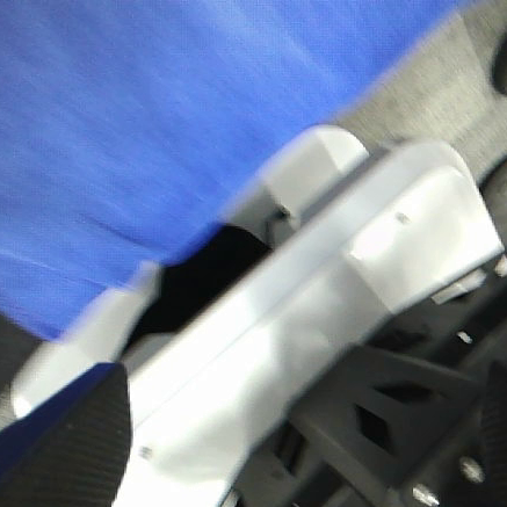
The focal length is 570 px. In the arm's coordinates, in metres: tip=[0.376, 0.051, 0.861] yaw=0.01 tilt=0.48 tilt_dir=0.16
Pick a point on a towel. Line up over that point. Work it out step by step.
Towel: at (114, 139)
Going straight down, the gripper lands at: (157, 249)
Error right in the picture ≈ -0.014 m
Error up in the picture ≈ 0.043 m
Picture right, in the arm's axes = (cos(yaw), sin(yaw)) = (cos(0.01), sin(0.01)) = (1.000, 0.010)
Picture up, in the arm's axes = (-sin(yaw), cos(yaw)) = (-0.010, 1.000)
Move = error right × picture right + error up × picture up = -0.014 × (1.000, 0.010) + 0.043 × (-0.010, 1.000) = (-0.014, 0.043) m
Target = tip + move = (0.376, 0.051) + (-0.014, 0.043) = (0.362, 0.094) m
Distance to move = √((-0.014)² + 0.043²) = 0.045 m
Lined up to begin with (within 0.02 m)? 0.045 ≥ 0.02, so no
